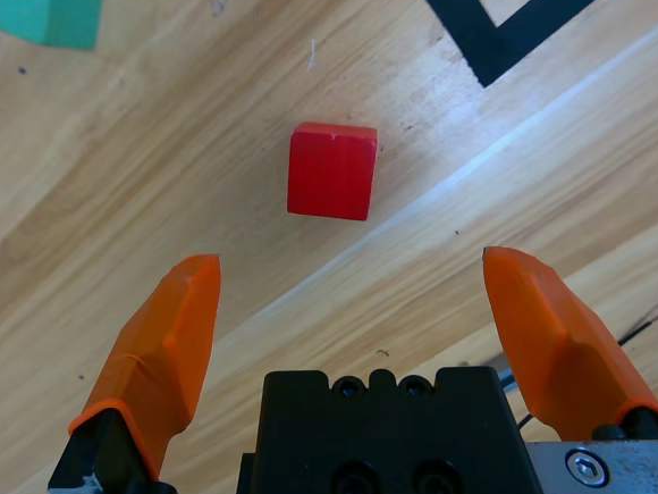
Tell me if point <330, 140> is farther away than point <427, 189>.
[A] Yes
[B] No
B
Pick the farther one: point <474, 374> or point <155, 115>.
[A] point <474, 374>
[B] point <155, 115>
B
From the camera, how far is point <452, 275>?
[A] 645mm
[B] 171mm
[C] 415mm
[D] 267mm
D
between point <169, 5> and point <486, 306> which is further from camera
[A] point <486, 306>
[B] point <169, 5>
A
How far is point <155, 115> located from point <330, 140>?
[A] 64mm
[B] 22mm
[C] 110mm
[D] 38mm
C
